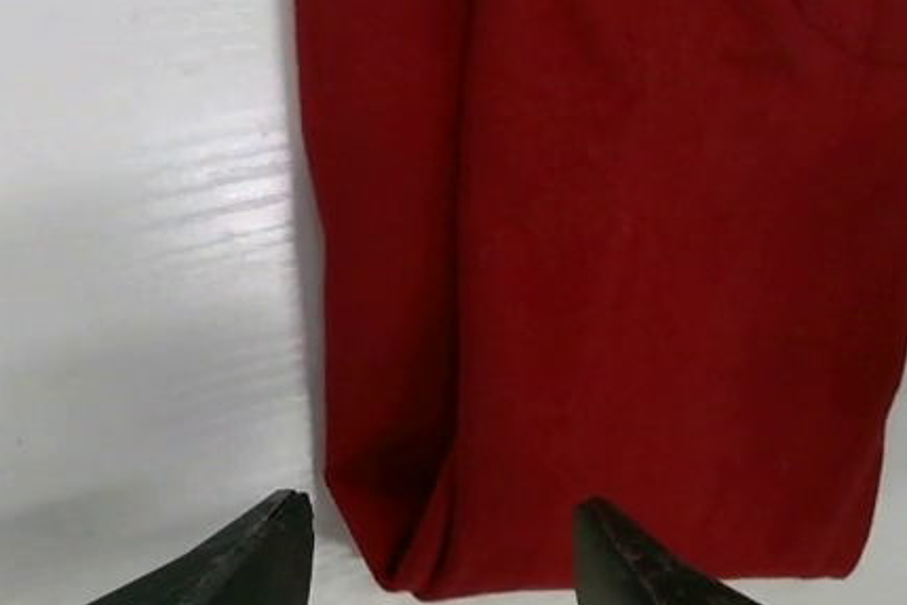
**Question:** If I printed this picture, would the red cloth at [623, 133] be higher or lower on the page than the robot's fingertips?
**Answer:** The red cloth at [623, 133] is higher in the picture.

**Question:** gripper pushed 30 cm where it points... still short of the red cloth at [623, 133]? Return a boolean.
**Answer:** false

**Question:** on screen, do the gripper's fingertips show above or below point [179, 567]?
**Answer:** The gripper's fingertips appear above point [179, 567] in the image.

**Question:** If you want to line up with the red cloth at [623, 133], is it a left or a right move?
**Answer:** For the red cloth at [623, 133], it's right.

